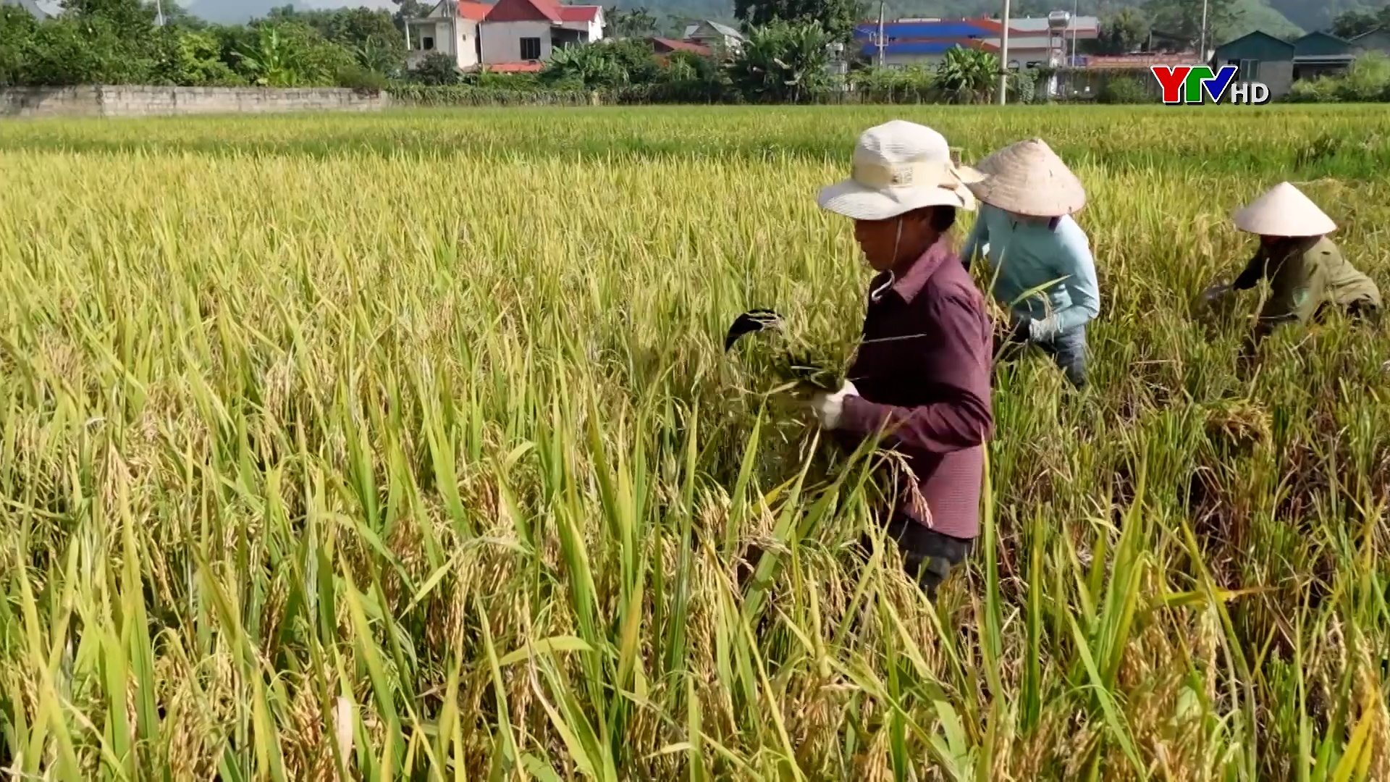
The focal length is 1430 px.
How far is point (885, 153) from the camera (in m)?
3.154
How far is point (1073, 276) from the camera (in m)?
4.419
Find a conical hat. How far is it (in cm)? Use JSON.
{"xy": [1029, 181], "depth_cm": 439.5}
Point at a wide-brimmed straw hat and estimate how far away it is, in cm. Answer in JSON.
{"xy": [900, 174], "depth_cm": 314.1}
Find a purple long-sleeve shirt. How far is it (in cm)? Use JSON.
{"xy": [929, 386], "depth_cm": 312.4}
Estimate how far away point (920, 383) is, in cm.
315.1
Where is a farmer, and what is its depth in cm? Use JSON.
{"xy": [915, 341], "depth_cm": 315.6}
